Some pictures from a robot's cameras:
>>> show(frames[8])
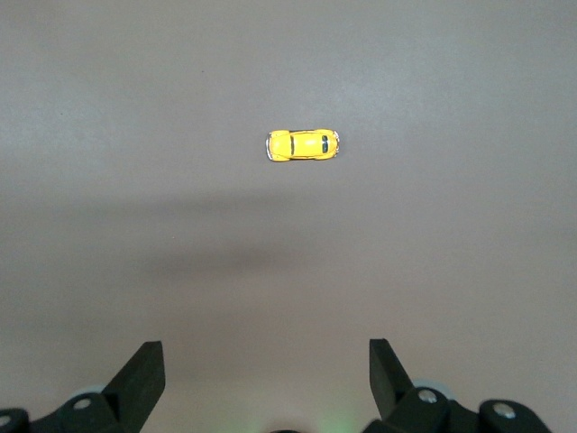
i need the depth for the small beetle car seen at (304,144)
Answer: 0.517 meters.
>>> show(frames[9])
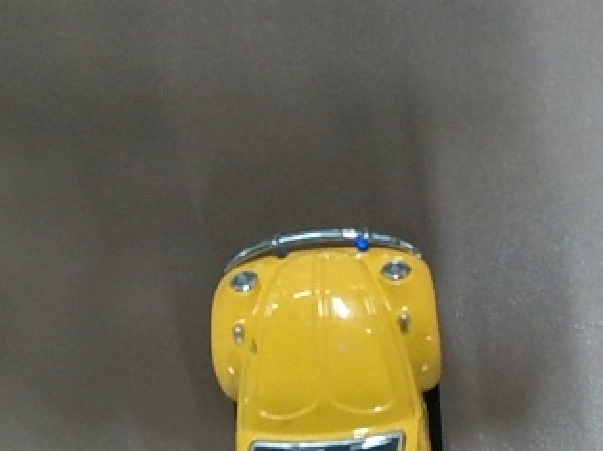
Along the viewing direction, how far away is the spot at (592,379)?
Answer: About 0.156 meters from the camera.
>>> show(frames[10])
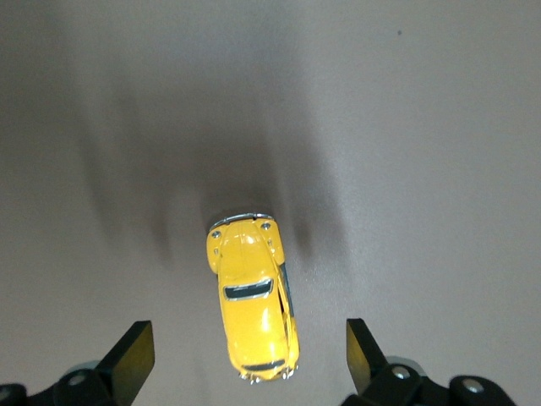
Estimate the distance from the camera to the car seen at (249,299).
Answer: Maybe 0.176 meters.
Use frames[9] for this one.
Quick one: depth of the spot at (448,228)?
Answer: Close to 0.157 meters.
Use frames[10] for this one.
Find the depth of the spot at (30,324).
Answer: Roughly 0.220 meters.
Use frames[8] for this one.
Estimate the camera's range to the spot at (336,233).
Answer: 0.582 meters.
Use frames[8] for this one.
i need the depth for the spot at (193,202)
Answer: Close to 0.583 meters.
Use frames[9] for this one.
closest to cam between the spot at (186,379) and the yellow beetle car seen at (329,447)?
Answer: I'd say the yellow beetle car seen at (329,447).
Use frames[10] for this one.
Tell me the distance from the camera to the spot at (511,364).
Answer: 0.219 meters, roughly.
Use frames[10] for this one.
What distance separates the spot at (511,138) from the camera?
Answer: About 0.203 meters from the camera.
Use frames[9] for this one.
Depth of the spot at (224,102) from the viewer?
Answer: 0.161 meters.
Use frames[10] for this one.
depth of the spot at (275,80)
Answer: Somewhere near 0.201 meters.
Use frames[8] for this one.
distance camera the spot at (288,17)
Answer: The depth is 0.520 meters.
